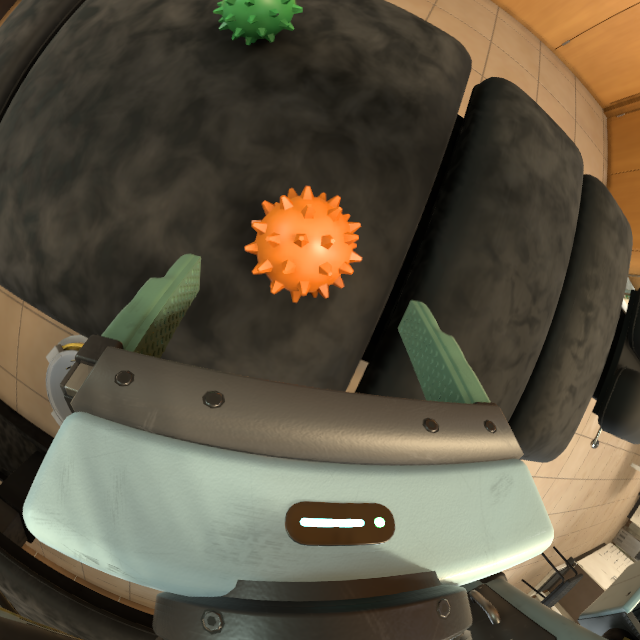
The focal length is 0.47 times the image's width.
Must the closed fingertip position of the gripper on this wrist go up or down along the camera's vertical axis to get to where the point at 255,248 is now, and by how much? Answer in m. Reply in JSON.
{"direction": "up", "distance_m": 0.033}

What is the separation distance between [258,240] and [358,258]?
6.8 cm

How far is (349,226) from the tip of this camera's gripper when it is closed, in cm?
6.7

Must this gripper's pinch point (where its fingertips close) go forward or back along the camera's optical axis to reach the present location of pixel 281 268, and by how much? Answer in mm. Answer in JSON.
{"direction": "forward", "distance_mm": 25}

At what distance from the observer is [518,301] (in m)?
0.280

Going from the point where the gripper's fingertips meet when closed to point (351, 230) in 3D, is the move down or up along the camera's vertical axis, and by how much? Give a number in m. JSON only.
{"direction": "up", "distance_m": 0.046}

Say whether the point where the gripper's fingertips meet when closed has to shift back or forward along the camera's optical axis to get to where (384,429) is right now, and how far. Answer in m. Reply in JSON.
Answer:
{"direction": "back", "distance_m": 0.090}

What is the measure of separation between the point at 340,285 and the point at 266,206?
0.244 ft

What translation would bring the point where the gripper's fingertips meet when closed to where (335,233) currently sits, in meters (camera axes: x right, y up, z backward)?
(0.016, 0.038, -0.021)

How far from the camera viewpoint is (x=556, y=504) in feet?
4.298

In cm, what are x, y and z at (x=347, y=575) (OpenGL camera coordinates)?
(0.4, -3.9, -3.4)

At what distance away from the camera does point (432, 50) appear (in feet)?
0.723

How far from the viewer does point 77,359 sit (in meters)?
0.063

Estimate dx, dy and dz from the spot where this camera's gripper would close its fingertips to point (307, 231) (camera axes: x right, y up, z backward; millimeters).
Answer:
(0, 38, -15)

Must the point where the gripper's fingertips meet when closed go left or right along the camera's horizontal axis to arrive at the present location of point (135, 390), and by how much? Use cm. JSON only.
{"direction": "left", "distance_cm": 3.1}

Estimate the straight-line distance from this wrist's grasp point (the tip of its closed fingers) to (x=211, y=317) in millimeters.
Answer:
118

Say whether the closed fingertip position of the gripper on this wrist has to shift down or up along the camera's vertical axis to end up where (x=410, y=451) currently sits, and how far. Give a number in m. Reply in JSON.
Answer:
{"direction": "down", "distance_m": 0.042}

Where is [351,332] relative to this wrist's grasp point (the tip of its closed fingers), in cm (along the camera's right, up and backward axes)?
(3.5, -2.5, -11.5)

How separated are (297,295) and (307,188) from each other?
7.2 cm

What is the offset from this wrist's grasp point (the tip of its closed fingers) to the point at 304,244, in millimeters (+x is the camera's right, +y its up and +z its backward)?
(-2, 30, -15)
